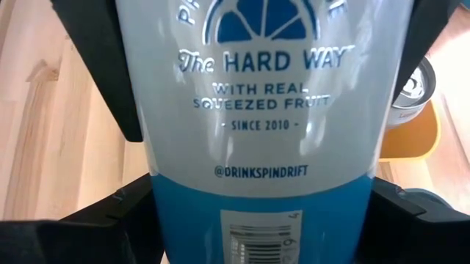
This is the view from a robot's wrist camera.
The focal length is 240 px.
Query: In 'from the camera, the white-and-blue soda can seen at column 263, row 74 is on the ___ of the silver can seen at column 416, row 94', which option is incorrect, left or right?
Result: right
Query: Which way would a fan aimed from the white-and-blue soda can seen at column 263, row 74 at the silver can seen at column 416, row 94 push the air, right or left as seen by the camera?
Result: right
Query: Sorting objects by depth in ascending order, with depth measured from the camera, which comes first, the white-and-blue soda can seen at column 263, row 74 or the silver can seen at column 416, row 94?
Result: the white-and-blue soda can
Query: A time-of-flight sensor at the camera times light round trips. Which gives the shorter round trip: the white-and-blue soda can seen at column 263, row 74 or the silver can seen at column 416, row 94?
Result: the white-and-blue soda can
